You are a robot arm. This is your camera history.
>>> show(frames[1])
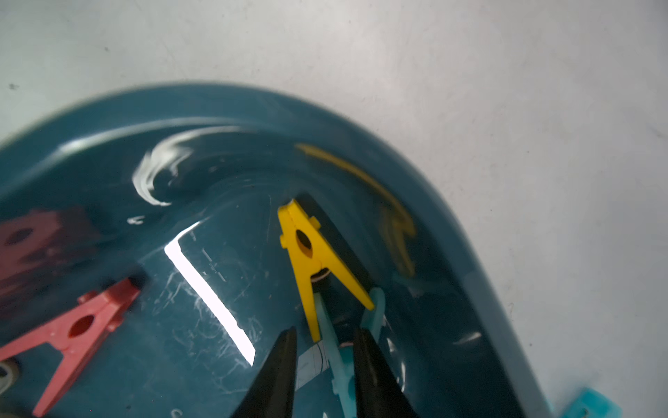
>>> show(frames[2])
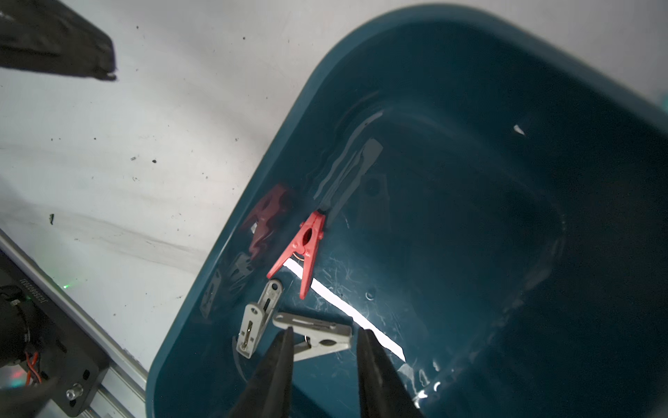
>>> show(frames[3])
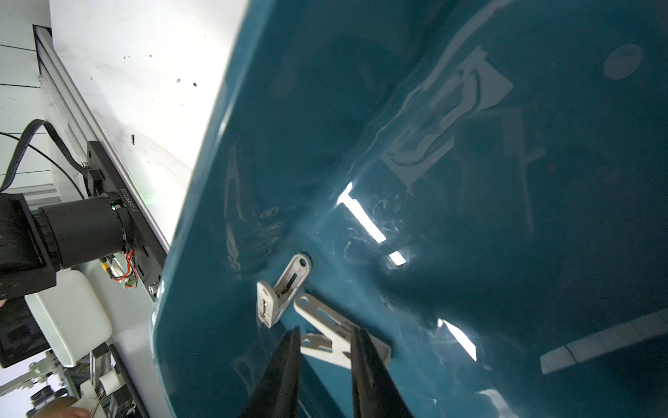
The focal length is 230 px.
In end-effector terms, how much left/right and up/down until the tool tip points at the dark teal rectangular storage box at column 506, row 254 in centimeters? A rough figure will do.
I'd say 6 cm to the right and 4 cm up.
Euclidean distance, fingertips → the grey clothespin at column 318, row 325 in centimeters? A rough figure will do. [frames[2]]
Around 7 cm, I'd say.
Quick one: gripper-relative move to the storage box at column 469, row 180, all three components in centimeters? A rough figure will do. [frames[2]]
Go 8 cm to the right, 4 cm up and 7 cm forward.
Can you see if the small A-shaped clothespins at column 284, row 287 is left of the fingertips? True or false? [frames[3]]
True.
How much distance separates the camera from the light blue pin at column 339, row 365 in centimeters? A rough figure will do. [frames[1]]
It's about 10 cm away.
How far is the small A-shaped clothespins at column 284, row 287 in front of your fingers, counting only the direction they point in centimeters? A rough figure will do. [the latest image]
4 cm ahead.
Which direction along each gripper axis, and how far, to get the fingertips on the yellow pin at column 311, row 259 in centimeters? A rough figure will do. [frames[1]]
1 cm to the left, 3 cm up and 2 cm forward, relative to the hand.
